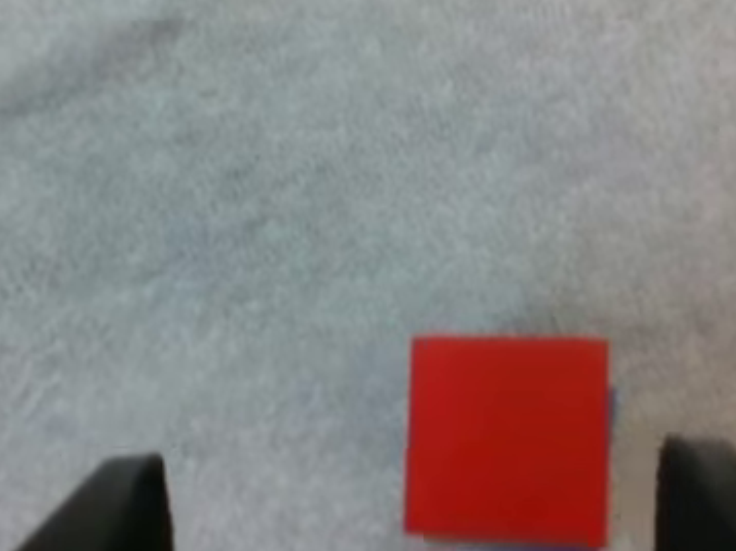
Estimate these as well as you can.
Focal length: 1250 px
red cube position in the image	column 508, row 441
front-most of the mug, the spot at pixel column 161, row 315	mug not visible
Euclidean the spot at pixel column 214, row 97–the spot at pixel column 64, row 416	97 millimetres
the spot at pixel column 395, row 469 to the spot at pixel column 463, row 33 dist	120 millimetres
